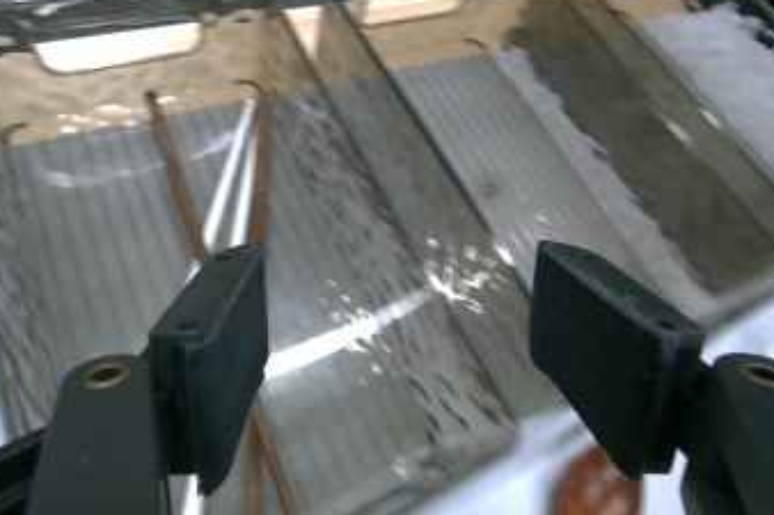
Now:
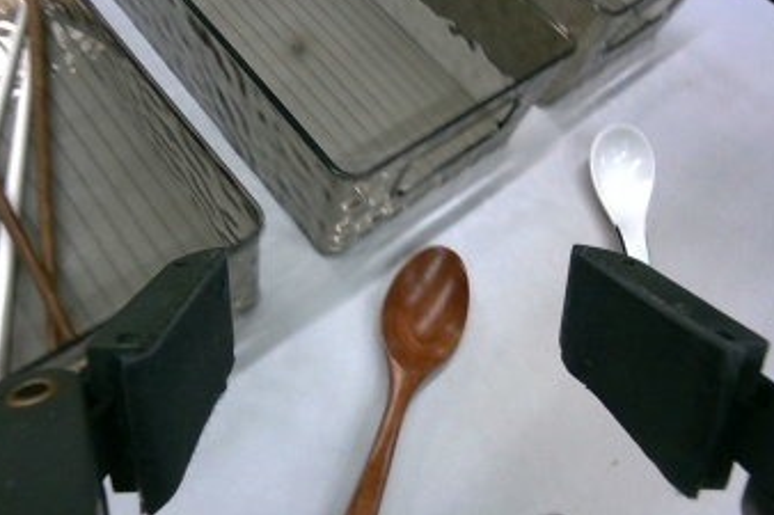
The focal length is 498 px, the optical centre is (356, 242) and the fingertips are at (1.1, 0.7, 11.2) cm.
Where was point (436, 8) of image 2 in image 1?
[631, 184]
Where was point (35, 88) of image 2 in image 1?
[257, 184]
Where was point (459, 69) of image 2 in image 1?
[638, 242]
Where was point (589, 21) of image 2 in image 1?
out of view
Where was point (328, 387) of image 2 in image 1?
out of view
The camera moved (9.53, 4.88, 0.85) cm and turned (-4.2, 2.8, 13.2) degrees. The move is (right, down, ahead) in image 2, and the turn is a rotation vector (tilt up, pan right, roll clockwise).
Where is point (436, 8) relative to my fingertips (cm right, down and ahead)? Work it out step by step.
Match in image 1: (631, 184)
Lens distortion: small
Corrected for the turn = (631, 184) rotated by (4.2, -2.8, -13.2) degrees = (580, 91)
Shift in x = 580 - 436 = 144 px
Pixels from centre = 580 - 356 = 224 px
Depth = (focal length · move right - pixels from centre · move ahead) / shift = (498 · 9.53 - 224 · 0.85) / 144 = (4745.94 - 190.4) / 144 = 4555.54 / 144 = 31.6 cm
Right of the camera = (x - centre x) · depth / focal length = (436 - 356) · 31.6 / 498 = 5.1 cm
Down from the camera = (y - centre y) · depth / focal length = (8 - 242) · 31.6 / 498 = -14.8 cm
From the fingertips = (right, down, depth) - fingertips = (5.1, -14.8, 31.6) - (1.1, 0.7, 11.2) = (4.0, -15.5, 20.4) cm
Is that point where the fingertips would close? no
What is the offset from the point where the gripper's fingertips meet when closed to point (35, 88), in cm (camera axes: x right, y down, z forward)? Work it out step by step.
Match in image 1: (257, 184)
Lens distortion: small
Corrected for the turn = (257, 184) rotated by (4.2, -2.8, -13.2) degrees = (215, 174)
Shift in x = 215 - 35 = 180 px
Pixels from centre = 215 - 356 = -141 px
Depth = (focal length · move right - pixels from centre · move ahead) / shift = (498 · 9.53 - (-141) · 0.85) / 180 = (4745.94 - (-119.85)) / 180 = 4865.79 / 180 = 27.0 cm
Right of the camera ≈ -17.6 cm
Down from the camera ≈ -8.5 cm
From the fingertips = (right, down, depth) - fingertips = (-17.6, -8.5, 27.0) - (1.1, 0.7, 11.2) = (-18.7, -9.2, 15.8) cm
Is that point where the fingertips would close? no
